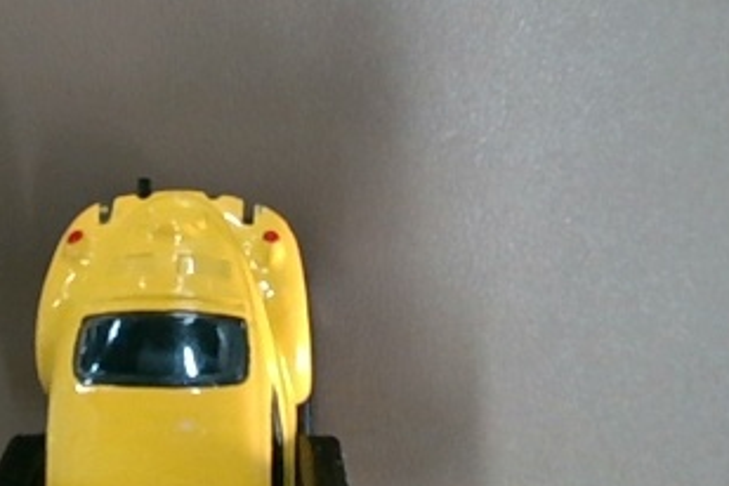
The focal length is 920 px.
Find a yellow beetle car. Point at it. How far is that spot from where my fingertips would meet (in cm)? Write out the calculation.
Where the fingertips would meet: at (171, 485), depth ~ 16.4 cm
Yellow beetle car: at (171, 307), depth ~ 13.6 cm
Forward = object depth - fingertip depth = 13.6 - 16.4 = -2.8 cm
Right of the fingertips ~ 0.2 cm
Down from the fingertips ~ -3.7 cm
Total distance = sqrt(forward**2 + right**2 + down**2) = sqrt((-2.8)**2 + 0.2**2 + (-3.7)**2) = 4.6 cm
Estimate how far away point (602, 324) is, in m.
0.16
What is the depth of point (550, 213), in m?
0.16
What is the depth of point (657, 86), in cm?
15.4
